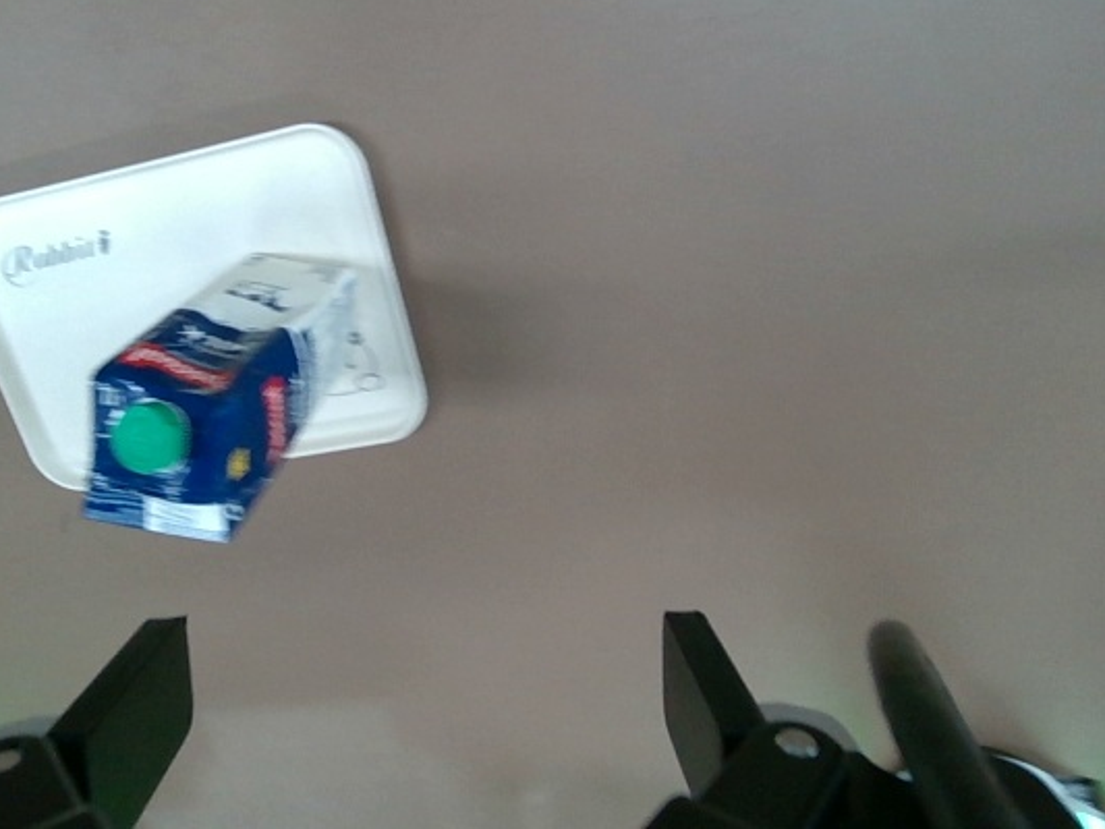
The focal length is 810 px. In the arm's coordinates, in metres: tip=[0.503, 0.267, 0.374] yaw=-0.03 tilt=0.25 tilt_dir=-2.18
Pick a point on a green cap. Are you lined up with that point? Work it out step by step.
Green cap: pixel (150, 440)
Going straight down, the gripper lands at: (538, 243)
Error right in the image ≈ -0.155 m
Error up in the image ≈ -0.044 m
Image right, in the arm's axes = (cos(yaw), sin(yaw)) = (cos(-0.03), sin(-0.03)) = (1.000, -0.030)
Image up, in the arm's axes = (-sin(yaw), cos(yaw)) = (0.030, 1.000)
Move = error right · image right + error up · image up = -0.155 · (1.000, -0.030) + (-0.044) · (0.030, 1.000) = (-0.156, -0.039) m
Target = tip + move = (0.503, 0.267) + (-0.156, -0.039) = (0.347, 0.228) m
Length of the move = √((-0.156)² + (-0.039)²) = 0.161 m
Lined up (within 0.02 m)? 0.161 ≥ 0.02, so no
